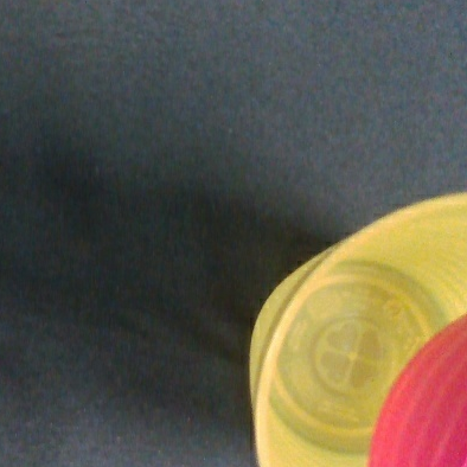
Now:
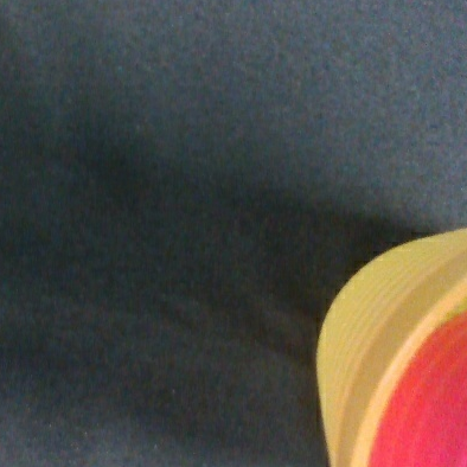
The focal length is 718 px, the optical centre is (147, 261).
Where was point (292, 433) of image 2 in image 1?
[232, 423]
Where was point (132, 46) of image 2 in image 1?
[89, 102]
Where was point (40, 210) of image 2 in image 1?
[16, 242]
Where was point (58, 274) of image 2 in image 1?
[32, 295]
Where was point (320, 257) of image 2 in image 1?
[252, 275]
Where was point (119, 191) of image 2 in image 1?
[81, 224]
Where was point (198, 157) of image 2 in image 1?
[147, 193]
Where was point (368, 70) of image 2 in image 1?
[287, 118]
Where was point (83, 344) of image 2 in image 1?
[55, 354]
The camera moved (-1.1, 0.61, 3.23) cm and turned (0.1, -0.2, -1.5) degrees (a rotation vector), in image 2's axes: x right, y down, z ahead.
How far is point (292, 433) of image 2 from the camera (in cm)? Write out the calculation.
Same point in image 1: (232, 423)
Lens distortion: small
Without the rotation = (232, 423) rotated by (-0.1, 0.2, 1.5) degrees = (230, 427)
Parallax in x = 230 - 292 = -62 px
Pixels from centre = 230 - 147 = 83 px
Depth = (focal length × move right - pixels from centre × move ahead) / parallax = (718 × (-1.1) - 83 × 3.23) / (-62) = (-789.8 - 268.09) / (-62) = -1057.89 / (-62) = 17.1 cm
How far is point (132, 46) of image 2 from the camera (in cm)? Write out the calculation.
Same point in image 1: (89, 102)
Lens distortion: small
Without the rotation = (89, 102) rotated by (-0.1, 0.2, 1.5) degrees = (96, 102)
Parallax in y = 102 - 46 = 56 px
Pixels from centre = 102 - 261 = -159 px
Depth = (focal length × move down - pixels from centre × move ahead) / parallax = (718 × 0.61 - (-159) × 3.23) / 56 = (437.98 - (-513.57)) / 56 = 951.55 / 56 = 17.0 cm
